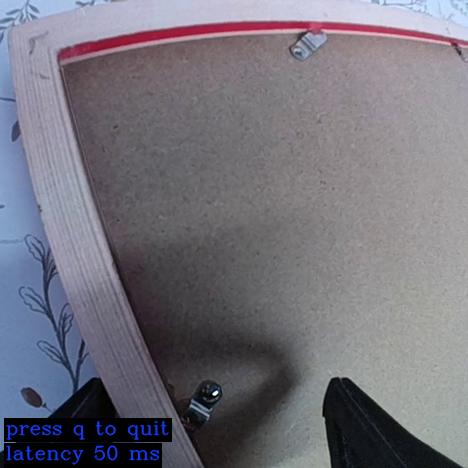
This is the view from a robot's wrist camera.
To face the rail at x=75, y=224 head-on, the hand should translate 1 inch to the left and 2 inches up.
